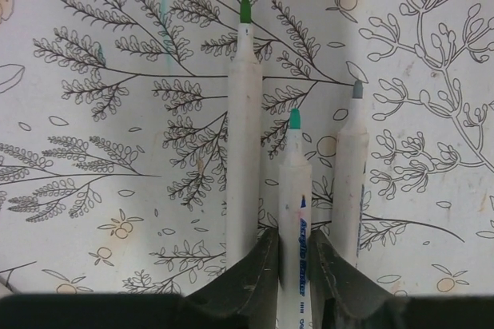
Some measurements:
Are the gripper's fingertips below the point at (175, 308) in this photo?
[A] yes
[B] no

[B] no

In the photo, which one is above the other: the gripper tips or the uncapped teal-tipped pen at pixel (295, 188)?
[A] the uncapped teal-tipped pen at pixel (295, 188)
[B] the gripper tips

[A] the uncapped teal-tipped pen at pixel (295, 188)

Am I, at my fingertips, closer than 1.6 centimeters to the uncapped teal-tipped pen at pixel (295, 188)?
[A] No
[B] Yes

[A] No

